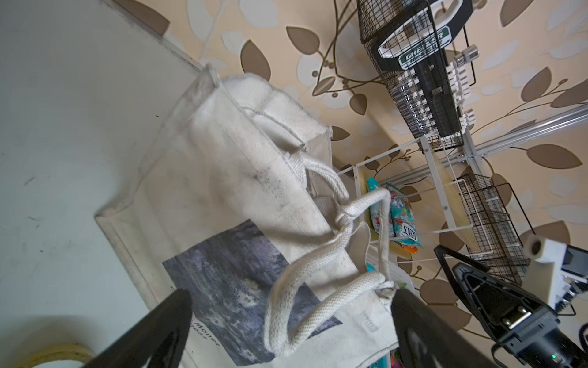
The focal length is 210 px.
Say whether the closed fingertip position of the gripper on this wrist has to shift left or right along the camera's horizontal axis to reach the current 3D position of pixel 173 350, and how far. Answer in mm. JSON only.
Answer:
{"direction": "left", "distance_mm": 47}

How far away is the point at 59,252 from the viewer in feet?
0.83

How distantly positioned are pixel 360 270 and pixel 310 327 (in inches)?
3.52

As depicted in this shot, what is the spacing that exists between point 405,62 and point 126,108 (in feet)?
1.60

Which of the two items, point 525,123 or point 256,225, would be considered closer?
point 256,225

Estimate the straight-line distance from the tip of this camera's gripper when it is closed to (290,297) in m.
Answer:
0.06

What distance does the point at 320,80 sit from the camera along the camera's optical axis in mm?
563

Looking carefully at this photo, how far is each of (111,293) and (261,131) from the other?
0.995 feet

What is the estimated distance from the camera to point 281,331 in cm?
14.2

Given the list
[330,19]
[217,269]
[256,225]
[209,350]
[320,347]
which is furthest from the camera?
[330,19]

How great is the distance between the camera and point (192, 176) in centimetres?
18.3

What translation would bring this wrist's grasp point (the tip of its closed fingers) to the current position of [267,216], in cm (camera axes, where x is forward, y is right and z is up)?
(8.8, -2.2, 2.5)

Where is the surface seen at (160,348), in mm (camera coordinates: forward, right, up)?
(76, -49, -57)

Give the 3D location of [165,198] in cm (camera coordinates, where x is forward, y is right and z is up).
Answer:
(20.7, -12.9, -1.2)

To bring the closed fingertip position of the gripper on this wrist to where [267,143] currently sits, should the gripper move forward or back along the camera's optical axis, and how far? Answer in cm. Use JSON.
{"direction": "forward", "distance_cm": 6.3}

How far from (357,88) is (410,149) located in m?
0.37

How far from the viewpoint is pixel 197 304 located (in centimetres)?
25.5

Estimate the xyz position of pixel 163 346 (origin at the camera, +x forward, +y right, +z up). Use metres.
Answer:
(0.078, -0.049, -0.057)

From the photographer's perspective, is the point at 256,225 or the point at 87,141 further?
the point at 87,141

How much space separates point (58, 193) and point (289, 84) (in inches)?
19.99

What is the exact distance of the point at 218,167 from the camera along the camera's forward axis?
17.0 centimetres

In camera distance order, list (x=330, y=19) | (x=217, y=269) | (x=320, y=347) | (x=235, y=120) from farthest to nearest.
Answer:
1. (x=330, y=19)
2. (x=320, y=347)
3. (x=217, y=269)
4. (x=235, y=120)

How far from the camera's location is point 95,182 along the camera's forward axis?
0.975 feet

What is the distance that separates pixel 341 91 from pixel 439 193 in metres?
0.36

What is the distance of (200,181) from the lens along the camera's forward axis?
18.2 centimetres

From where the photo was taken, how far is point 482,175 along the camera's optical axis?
2.401 ft
